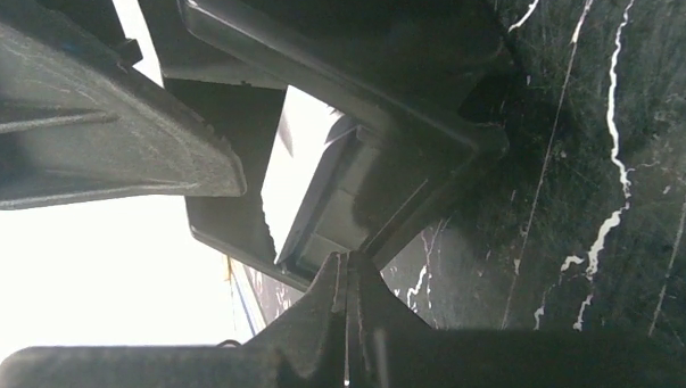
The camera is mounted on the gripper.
The picture puts the spot at <2, 146> at a depth of 140 millimetres.
The depth at the spot at <176, 325> is 804 millimetres.
Between the spot at <331, 32> and the spot at <496, 10>, the one that lies farther from the camera is the spot at <496, 10>.
The range from the camera to the spot at <167, 97> is 122 millimetres.
From the spot at <2, 146> to the spot at <197, 75> it is 69 millimetres.
Of the spot at <126, 222> and the spot at <197, 75>, the camera is closer to the spot at <197, 75>.
